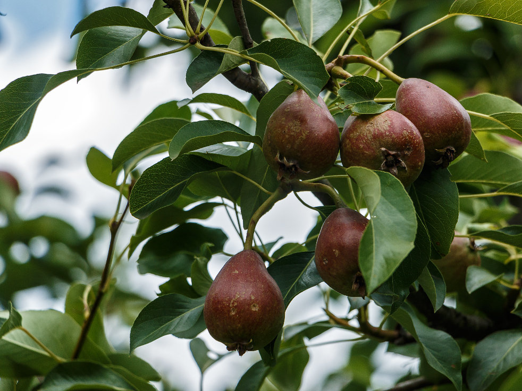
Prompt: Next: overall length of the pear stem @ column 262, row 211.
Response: About 5.2 cm

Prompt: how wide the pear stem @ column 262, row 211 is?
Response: About 0.6 cm

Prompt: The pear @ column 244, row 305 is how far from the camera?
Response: About 54.5 cm

